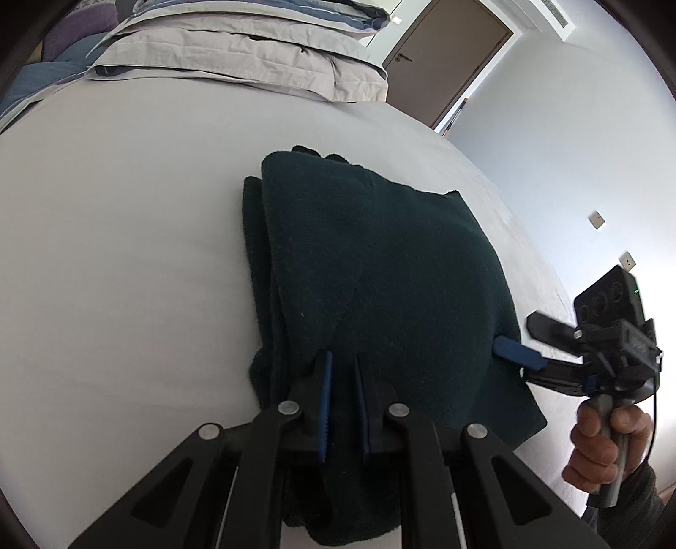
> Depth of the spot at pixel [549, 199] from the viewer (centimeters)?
118.7 cm
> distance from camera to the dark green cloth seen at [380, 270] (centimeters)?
14.3 cm
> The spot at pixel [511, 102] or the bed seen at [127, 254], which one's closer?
the bed seen at [127, 254]
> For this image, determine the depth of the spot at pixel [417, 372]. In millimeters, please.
122 mm
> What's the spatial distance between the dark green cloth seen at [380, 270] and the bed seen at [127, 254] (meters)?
0.145 m
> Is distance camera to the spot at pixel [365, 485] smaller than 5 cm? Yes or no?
no
